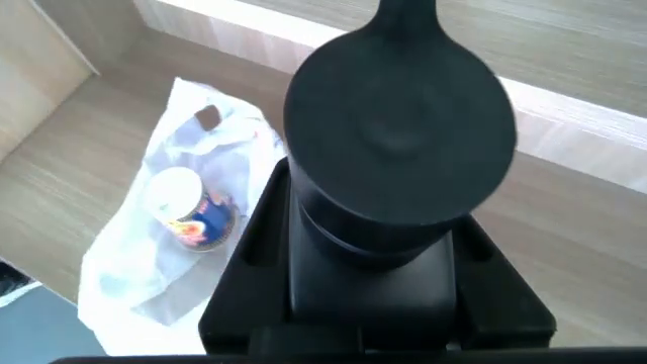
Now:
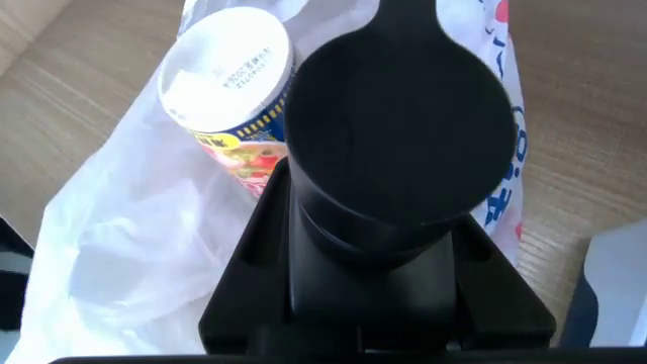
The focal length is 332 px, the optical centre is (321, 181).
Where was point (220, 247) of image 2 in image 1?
[166, 272]
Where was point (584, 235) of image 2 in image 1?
hidden
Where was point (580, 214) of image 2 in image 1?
hidden
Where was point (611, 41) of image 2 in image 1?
hidden
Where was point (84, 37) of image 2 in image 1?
[62, 140]
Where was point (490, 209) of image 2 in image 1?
hidden
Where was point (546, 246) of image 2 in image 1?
hidden
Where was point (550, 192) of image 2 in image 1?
hidden
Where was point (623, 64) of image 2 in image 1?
hidden
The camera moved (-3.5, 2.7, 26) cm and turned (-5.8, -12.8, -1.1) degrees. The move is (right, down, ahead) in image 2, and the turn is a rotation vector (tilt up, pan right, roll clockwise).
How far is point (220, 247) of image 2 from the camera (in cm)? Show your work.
Same point in image 1: (166, 272)
Lens distortion: small
Without the rotation = (166, 272) rotated by (5.8, 12.8, 1.1) degrees = (250, 229)
Parallax in x = 250 - 220 = 30 px
Pixels from centre = 250 - 321 = -71 px
Depth = (focal length · move right - pixels from centre · move ahead) / parallax = (332 · (-3.5) - (-71) · 26) / 30 = (-1162 - (-1846)) / 30 = 684 / 30 = 22.8 cm
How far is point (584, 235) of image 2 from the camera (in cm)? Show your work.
Same point in image 1: hidden, so can't triangulate
Depth ≈ 18.7 cm
